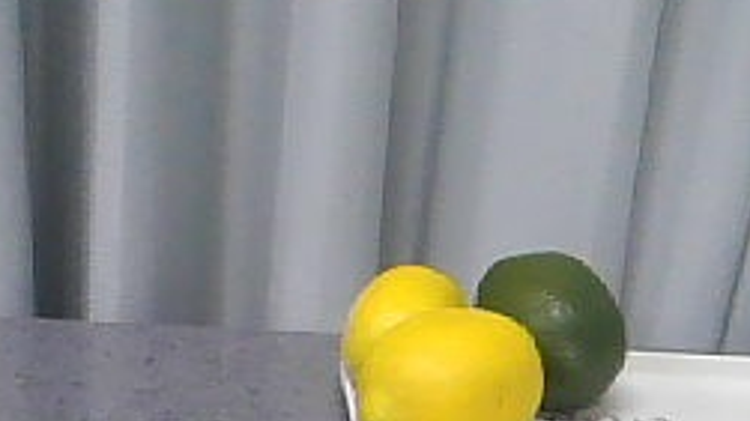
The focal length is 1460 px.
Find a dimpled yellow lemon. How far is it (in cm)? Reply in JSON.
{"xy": [452, 377], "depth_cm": 54.8}
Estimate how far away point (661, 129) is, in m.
0.74
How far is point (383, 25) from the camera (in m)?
0.71
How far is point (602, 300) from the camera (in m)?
0.63
